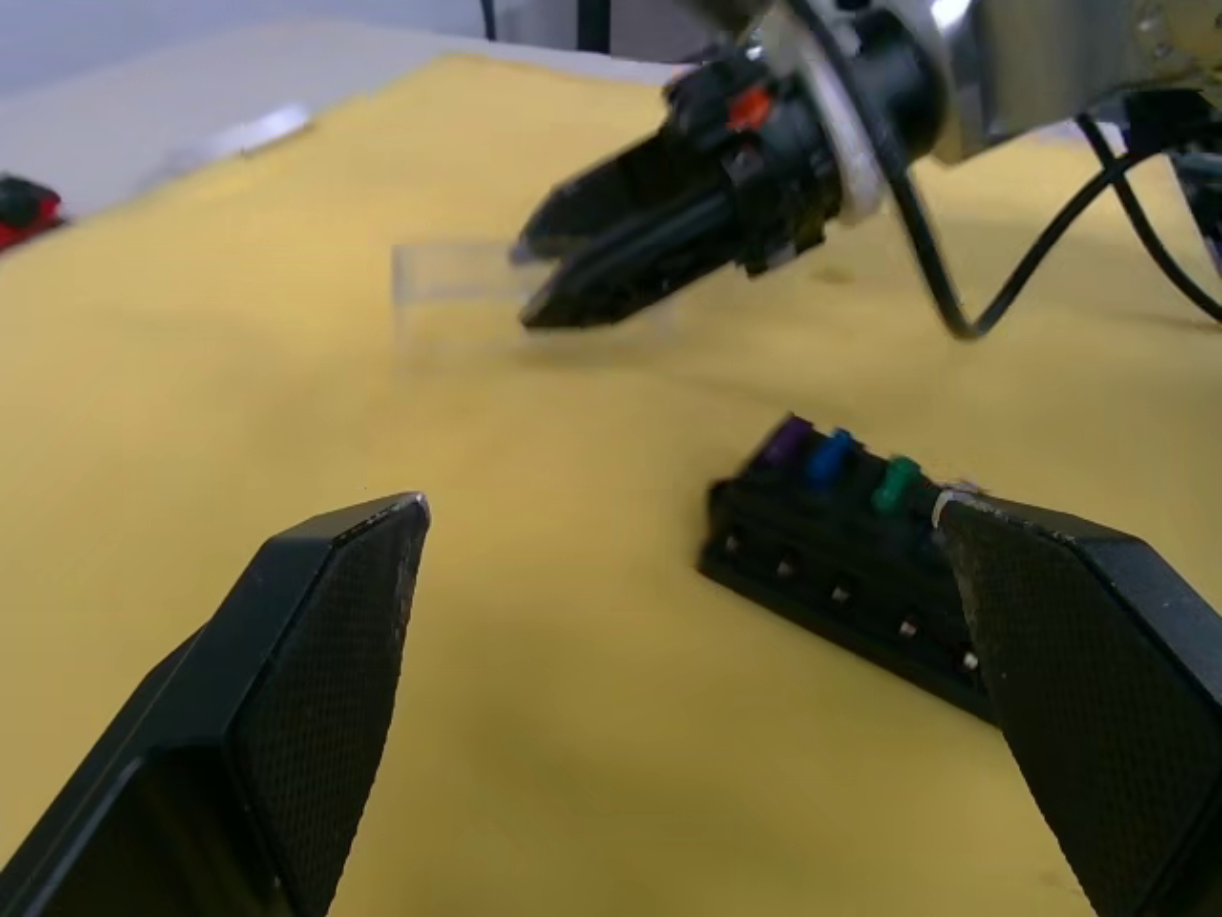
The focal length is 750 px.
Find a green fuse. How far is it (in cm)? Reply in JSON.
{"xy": [902, 472], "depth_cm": 19.0}
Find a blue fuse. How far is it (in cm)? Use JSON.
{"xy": [825, 467], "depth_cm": 19.5}
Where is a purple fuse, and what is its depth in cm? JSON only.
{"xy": [791, 438], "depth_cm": 20.7}
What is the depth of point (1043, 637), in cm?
7.7
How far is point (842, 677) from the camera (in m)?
0.190
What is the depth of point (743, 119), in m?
0.213
